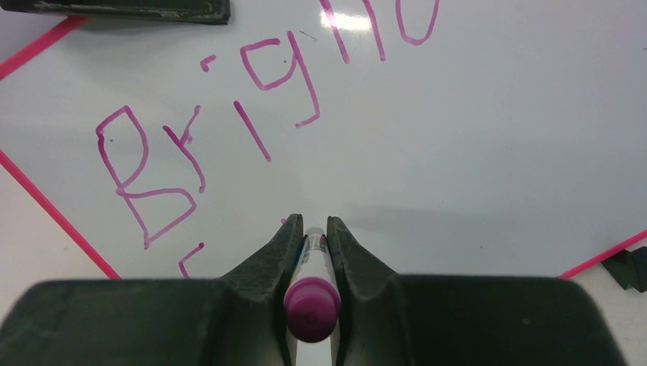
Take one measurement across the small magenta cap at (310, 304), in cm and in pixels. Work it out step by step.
Physical span: about 1.4 cm
Edges: (309, 341), (312, 277)
Span in the image = sqrt((312 - 309)^2 + (341 - 277)^2) = 64 px
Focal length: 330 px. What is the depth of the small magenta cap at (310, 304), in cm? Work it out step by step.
Distance from the camera = focal length * physical span / span in the image = 330 * 1.4 / 64 = 7.2 cm
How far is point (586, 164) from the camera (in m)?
0.21
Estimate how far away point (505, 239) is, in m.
0.22
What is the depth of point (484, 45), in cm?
18.5
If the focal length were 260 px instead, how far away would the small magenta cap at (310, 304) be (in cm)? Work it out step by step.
Distance from the camera = focal length * physical span / span in the image = 260 * 1.4 / 64 = 5.7 cm
